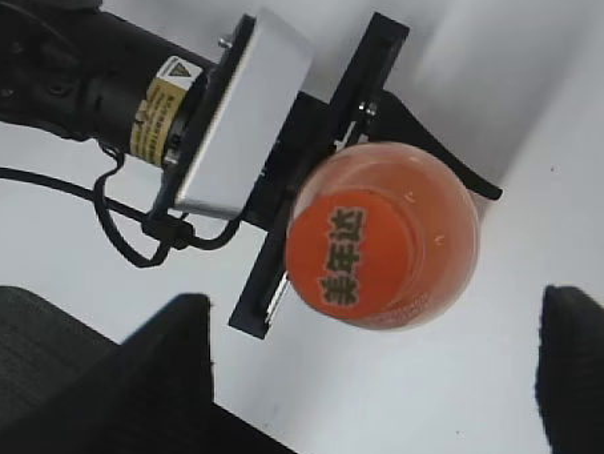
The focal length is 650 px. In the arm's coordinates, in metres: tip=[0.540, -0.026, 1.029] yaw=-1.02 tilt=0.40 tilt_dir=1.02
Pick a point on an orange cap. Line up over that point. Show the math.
Orange cap: pixel (351, 253)
Where the gripper would land: (398, 306)
Gap right in the image: about -0.011 m
Gap up in the image: about 0.013 m
Image right, in the arm's axes = (cos(yaw), sin(yaw)) = (cos(-1.02), sin(-1.02)) = (0.523, -0.852)
Image up, in the arm's axes = (-sin(yaw), cos(yaw)) = (0.852, 0.523)
Move = gap right * image right + gap up * image up = -0.011 * (0.523, -0.852) + 0.013 * (0.852, 0.523) = (0.005, 0.016) m
Target = tip + move = (0.540, -0.026) + (0.005, 0.016) = (0.545, -0.010) m
Length of the move = sqrt(0.005^2 + 0.016^2) = 0.017 m
Lined up already (within 0.02 m)? 0.017 < 0.02, so yes
